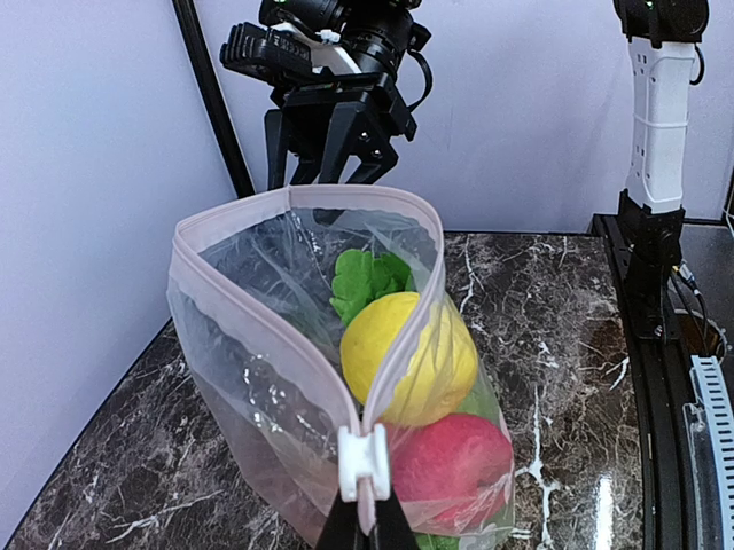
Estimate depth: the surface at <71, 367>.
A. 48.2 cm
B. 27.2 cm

A

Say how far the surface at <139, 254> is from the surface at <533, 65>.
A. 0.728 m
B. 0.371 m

A

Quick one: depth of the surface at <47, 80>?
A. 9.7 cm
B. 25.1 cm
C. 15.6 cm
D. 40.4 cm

D

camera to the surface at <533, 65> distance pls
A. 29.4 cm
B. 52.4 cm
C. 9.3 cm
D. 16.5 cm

B

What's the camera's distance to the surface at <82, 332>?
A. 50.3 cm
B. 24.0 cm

A

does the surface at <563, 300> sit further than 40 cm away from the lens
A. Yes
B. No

A

